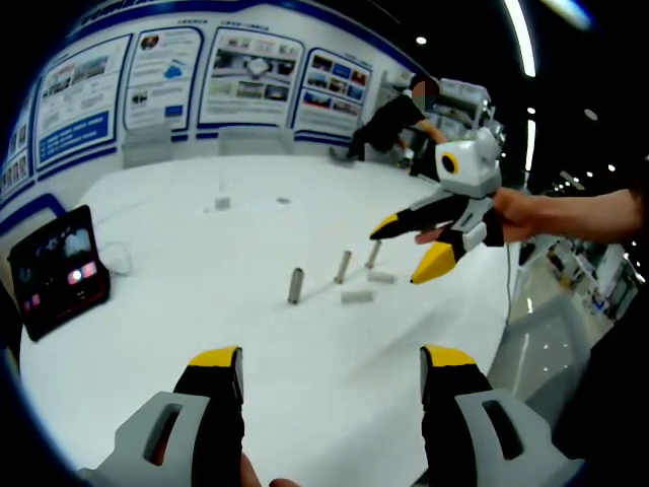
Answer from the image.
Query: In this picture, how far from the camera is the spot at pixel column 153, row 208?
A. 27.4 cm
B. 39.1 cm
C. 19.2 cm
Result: B.
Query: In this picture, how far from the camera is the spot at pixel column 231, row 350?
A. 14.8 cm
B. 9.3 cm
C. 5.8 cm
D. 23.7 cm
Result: B.
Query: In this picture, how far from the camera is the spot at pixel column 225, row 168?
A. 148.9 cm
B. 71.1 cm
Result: B.
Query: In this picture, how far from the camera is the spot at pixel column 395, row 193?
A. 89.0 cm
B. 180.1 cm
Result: A.
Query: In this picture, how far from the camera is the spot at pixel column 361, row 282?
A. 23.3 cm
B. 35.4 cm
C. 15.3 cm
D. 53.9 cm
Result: B.
